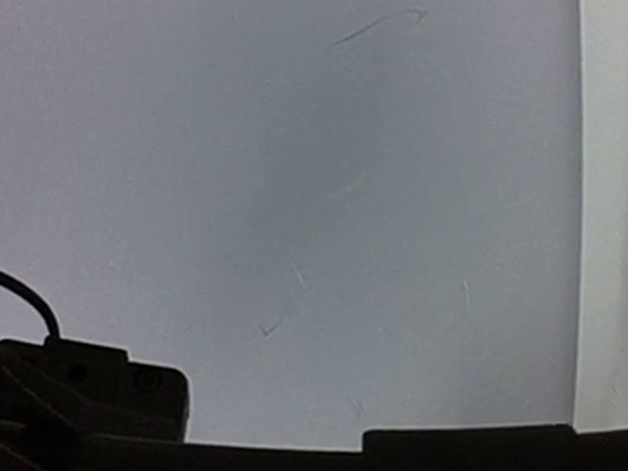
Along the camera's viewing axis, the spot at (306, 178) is 18.4 inches out.
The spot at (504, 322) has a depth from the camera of 18.9 inches.
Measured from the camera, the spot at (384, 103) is 17.9 inches away.
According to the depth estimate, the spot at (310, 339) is 19.3 inches from the camera.
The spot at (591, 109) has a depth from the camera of 16.6 inches.
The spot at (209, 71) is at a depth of 18.0 inches.
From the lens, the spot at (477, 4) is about 17.2 inches away.
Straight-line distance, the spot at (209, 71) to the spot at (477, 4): 7.5 inches.
